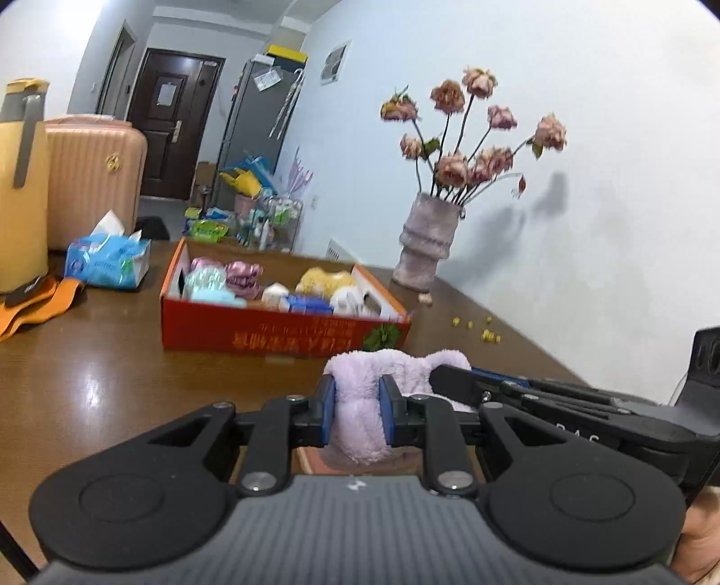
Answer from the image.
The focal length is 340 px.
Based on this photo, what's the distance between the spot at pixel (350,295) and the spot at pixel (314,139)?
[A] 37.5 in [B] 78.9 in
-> B
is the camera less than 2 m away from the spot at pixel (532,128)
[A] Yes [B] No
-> A
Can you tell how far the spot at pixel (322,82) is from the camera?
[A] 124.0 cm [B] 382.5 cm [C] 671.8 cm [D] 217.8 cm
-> D
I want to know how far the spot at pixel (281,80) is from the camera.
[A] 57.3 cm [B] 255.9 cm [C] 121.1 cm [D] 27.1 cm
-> B
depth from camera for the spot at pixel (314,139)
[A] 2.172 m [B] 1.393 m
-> A
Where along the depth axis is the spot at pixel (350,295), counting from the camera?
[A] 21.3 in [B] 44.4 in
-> A
